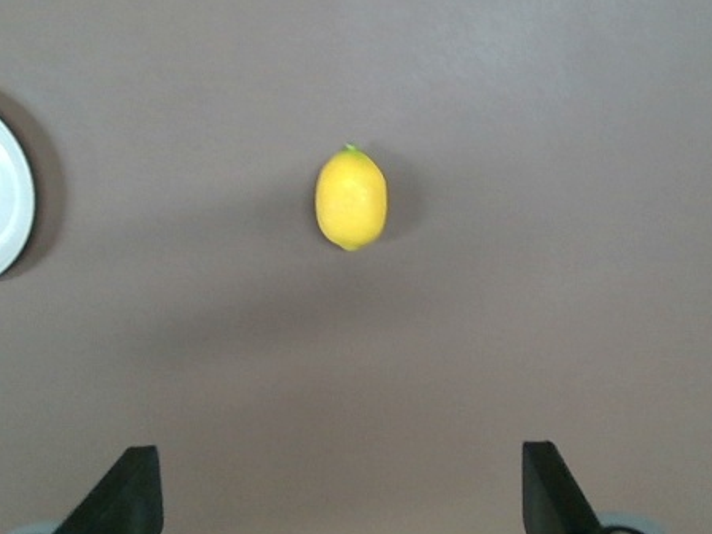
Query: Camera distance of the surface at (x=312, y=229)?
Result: Around 58.4 cm.
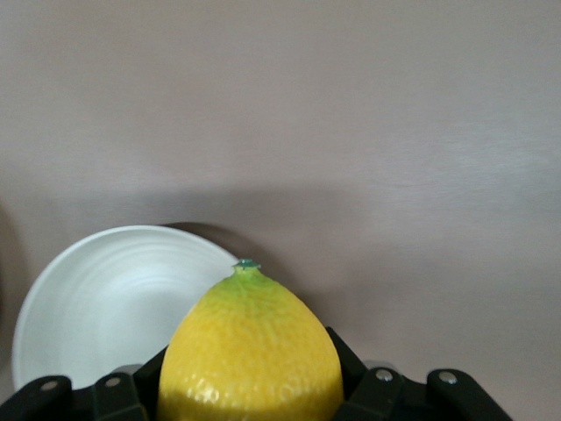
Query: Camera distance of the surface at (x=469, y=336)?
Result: Around 21.0 cm.
